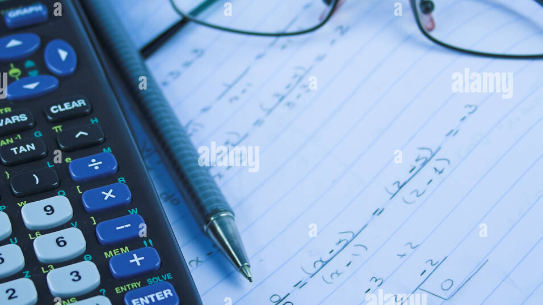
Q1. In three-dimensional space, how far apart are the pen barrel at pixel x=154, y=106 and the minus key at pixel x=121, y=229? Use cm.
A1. 4.8 centimetres

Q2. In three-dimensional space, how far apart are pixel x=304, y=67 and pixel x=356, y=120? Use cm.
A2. 2.5 centimetres

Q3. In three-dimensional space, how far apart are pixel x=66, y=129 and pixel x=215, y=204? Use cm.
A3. 3.9 centimetres

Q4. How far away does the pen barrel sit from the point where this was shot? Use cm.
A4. 27.3 centimetres

